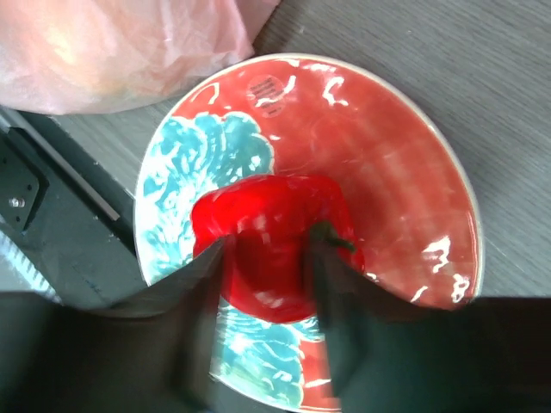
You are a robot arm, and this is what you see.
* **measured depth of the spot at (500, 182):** 174 mm.
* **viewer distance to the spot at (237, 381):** 229 mm.
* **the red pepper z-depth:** 141 mm.
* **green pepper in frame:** No.
